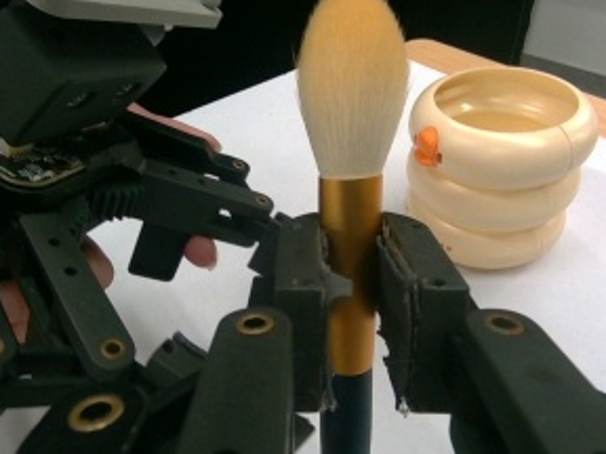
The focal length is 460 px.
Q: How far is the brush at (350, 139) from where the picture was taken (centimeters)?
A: 8.1 cm
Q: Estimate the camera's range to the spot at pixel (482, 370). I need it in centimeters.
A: 6.1 cm
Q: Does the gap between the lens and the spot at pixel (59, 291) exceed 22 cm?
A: no
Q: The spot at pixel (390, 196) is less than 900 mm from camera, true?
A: yes
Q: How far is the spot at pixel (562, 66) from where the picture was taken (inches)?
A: 64.6 in
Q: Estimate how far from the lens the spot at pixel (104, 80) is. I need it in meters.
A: 0.139 m
